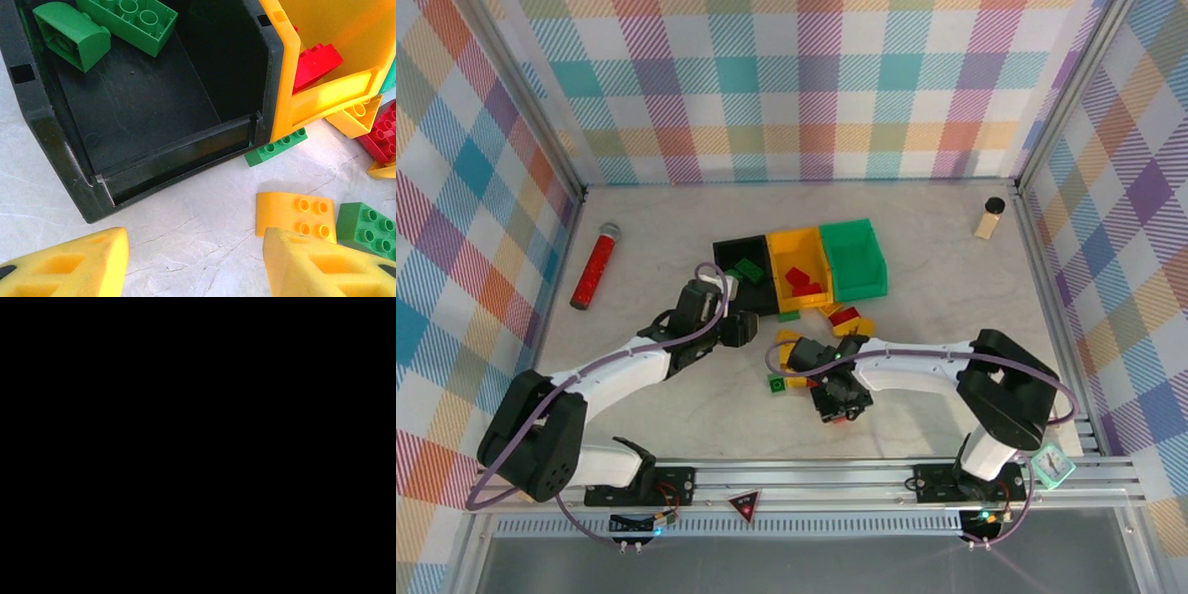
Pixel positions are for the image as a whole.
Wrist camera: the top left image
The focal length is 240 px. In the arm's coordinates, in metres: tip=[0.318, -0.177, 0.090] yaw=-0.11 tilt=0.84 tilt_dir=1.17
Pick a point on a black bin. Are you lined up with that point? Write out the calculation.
Black bin: at (61, 142)
Going straight down, the gripper lands at: (163, 238)
Gap right in the picture ≈ -0.052 m
Gap up in the picture ≈ 0.035 m
Picture right, in the arm's axes = (cos(yaw), sin(yaw)) = (cos(-0.11), sin(-0.11)) = (0.994, -0.110)
Picture up, in the arm's axes = (-sin(yaw), cos(yaw)) = (0.110, 0.994)
Move = gap right * picture right + gap up * picture up = -0.052 * (0.994, -0.110) + 0.035 * (0.110, 0.994) = (-0.048, 0.041) m
New position = tip + move = (0.318, -0.177) + (-0.048, 0.041) = (0.270, -0.136) m
Distance to move = sqrt((-0.048)^2 + 0.041^2) = 0.063 m
Lined up (within 0.02 m)? 0.063 >= 0.02, so no
